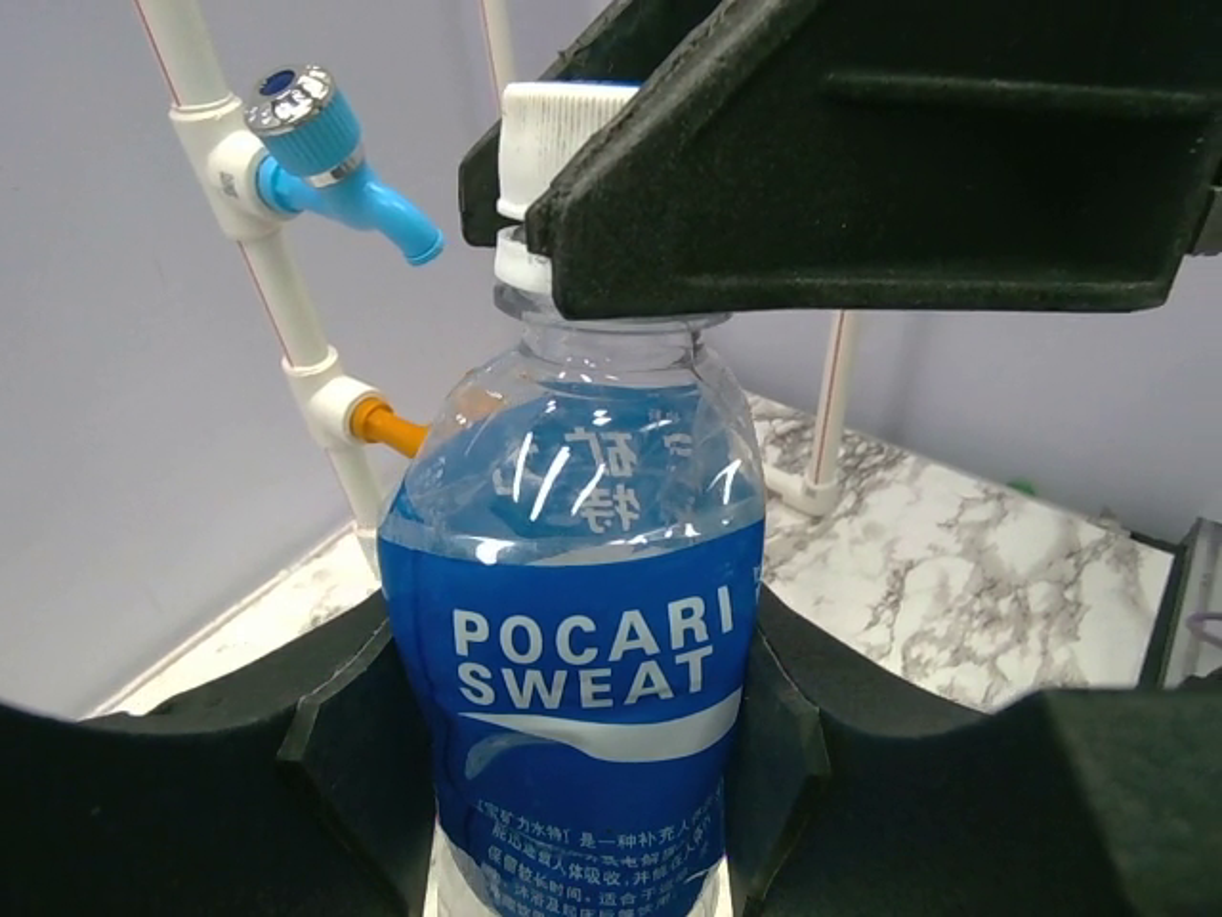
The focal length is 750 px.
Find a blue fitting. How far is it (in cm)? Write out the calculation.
Pixel: (358, 201)
Edge pixels: (345, 224), (367, 165)
Size in pixels = √((367 - 345)² + (224 - 165)²) = 63 px
Real size ≈ 2.8 cm
Depth = focal length × real size / size in pixels = 750 × 2.8 / 63 = 33.3 cm
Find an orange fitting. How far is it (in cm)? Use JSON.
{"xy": [375, 421], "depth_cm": 45.4}
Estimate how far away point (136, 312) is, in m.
0.56
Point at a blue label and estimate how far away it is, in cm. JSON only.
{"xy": [579, 688], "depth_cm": 9.2}
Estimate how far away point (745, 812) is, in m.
0.10
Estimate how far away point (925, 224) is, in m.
0.09
